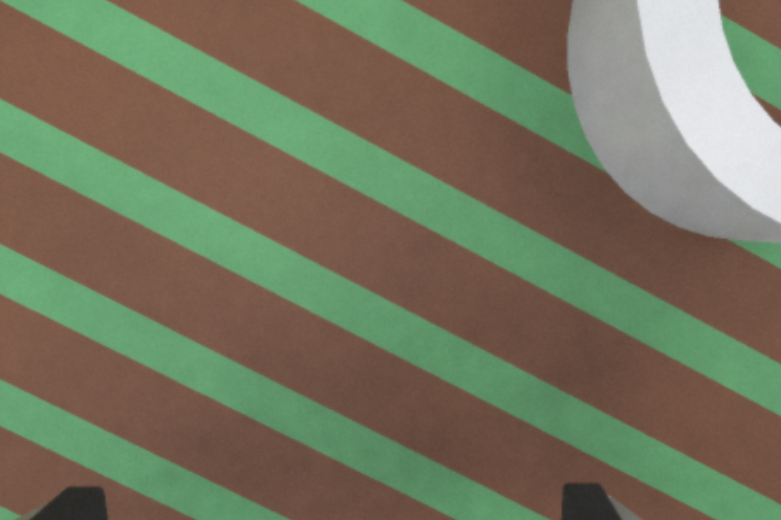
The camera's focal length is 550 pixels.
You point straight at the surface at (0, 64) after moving 9.4 centimeters left and 9.9 centimeters up.
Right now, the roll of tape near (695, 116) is 10.6 centimeters from the gripper tips.
